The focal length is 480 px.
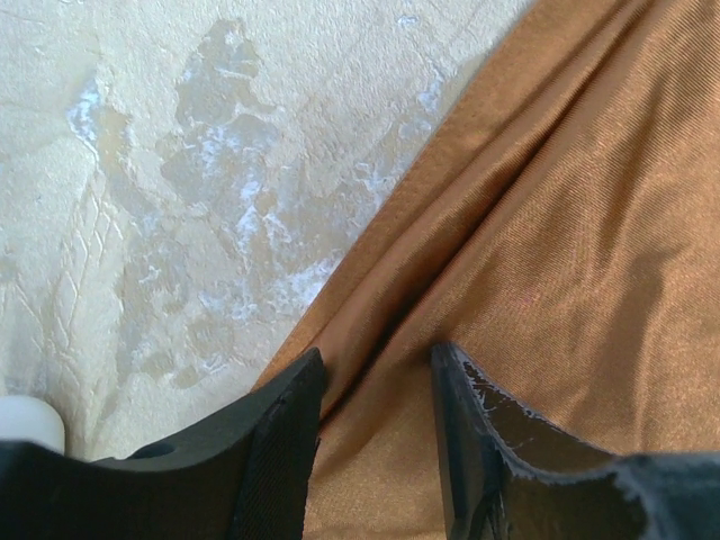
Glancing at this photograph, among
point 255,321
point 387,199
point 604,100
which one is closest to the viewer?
point 604,100

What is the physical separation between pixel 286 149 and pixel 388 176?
0.034 metres

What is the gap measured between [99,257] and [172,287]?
0.101 ft

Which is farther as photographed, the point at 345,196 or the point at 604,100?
the point at 345,196

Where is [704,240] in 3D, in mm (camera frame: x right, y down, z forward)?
(94, -8, 122)

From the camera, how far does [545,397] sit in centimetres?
14.0

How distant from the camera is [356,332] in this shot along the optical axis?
149 mm

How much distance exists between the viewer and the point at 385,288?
14.6cm

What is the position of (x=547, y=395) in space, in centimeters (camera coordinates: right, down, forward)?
(5.7, 3.8, 14.0)

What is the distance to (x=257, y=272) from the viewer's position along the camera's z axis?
16.6 centimetres

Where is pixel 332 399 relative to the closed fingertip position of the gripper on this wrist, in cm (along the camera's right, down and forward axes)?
(-1.6, 1.5, 0.6)

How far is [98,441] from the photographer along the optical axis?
195mm

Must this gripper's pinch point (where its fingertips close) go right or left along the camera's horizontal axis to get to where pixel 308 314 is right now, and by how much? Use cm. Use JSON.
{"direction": "left", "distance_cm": 2.4}

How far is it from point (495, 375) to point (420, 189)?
0.060 meters

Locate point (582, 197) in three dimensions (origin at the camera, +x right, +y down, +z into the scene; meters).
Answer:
(0.062, -0.020, 0.128)

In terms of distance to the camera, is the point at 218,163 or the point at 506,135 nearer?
the point at 506,135

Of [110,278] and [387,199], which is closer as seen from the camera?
[387,199]

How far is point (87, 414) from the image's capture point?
194mm

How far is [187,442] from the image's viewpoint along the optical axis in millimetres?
82

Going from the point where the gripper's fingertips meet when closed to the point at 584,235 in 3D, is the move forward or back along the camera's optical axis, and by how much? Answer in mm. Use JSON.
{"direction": "back", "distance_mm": 18}

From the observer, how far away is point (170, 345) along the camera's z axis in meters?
0.180

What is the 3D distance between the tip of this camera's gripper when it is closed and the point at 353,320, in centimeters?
1.5

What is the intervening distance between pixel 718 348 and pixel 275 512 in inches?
4.84

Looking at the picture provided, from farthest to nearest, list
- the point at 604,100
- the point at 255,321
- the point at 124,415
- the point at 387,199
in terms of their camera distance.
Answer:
the point at 124,415
the point at 255,321
the point at 387,199
the point at 604,100

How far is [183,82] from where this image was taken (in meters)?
0.164

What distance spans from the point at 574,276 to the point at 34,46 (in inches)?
7.67

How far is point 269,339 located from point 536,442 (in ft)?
0.361
